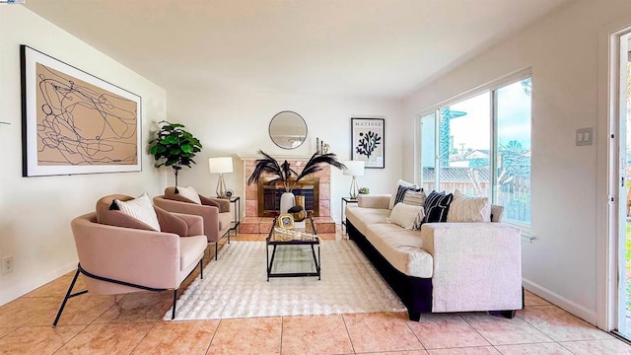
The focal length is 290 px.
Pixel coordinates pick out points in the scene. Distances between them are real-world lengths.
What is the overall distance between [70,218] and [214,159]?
2.08 meters

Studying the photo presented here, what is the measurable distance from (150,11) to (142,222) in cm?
182

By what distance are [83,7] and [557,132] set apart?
4177mm

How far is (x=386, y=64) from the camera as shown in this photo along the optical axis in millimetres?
3768

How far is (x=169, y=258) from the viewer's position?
6.72ft

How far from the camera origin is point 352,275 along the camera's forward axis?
2.90m

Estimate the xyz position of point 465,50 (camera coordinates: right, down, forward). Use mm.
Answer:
(1731, -1459, 3287)

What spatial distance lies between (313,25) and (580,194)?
2.64 metres

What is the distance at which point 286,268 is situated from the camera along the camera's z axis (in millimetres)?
3025

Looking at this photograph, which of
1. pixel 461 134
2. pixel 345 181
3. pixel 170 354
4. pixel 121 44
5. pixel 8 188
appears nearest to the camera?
pixel 170 354

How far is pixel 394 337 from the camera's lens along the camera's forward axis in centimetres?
188

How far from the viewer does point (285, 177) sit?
4.80m

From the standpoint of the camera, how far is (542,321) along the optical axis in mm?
2086

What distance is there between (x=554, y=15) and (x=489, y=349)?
2.70 m

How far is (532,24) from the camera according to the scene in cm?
264

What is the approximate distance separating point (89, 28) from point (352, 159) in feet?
13.9

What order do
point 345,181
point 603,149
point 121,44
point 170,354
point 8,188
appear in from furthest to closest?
1. point 345,181
2. point 121,44
3. point 8,188
4. point 603,149
5. point 170,354

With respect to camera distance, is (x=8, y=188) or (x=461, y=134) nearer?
(x=8, y=188)

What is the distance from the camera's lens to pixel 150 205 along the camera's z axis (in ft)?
8.47

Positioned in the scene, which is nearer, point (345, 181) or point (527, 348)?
point (527, 348)

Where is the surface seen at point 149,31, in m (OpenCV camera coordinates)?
(-1.66, -1.46, 2.85)

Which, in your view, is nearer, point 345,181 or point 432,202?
point 432,202

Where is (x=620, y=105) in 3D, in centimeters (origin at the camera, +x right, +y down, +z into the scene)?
(210, -50, 196)
